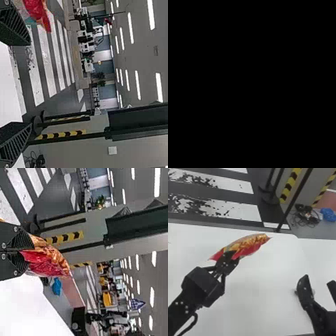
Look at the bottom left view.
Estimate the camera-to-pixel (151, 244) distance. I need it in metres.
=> 2.65 meters
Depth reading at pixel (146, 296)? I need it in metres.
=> 7.79 meters
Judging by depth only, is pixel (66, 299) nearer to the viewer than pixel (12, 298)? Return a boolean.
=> false
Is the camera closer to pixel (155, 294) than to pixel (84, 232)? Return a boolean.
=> false
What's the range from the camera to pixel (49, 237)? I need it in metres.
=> 2.70 meters
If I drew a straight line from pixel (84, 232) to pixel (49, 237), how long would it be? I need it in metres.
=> 0.61 meters
